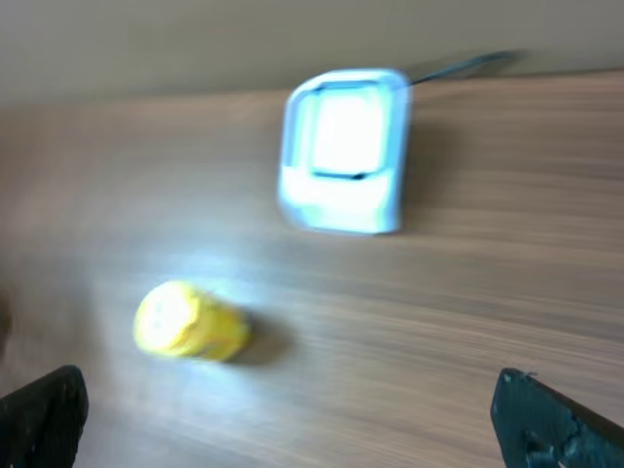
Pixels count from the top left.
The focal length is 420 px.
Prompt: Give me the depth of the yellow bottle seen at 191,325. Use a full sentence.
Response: The distance between the lens and the yellow bottle seen at 191,325 is 33.0 centimeters.

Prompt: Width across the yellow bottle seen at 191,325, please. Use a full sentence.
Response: The width across the yellow bottle seen at 191,325 works out to 5.8 centimeters.

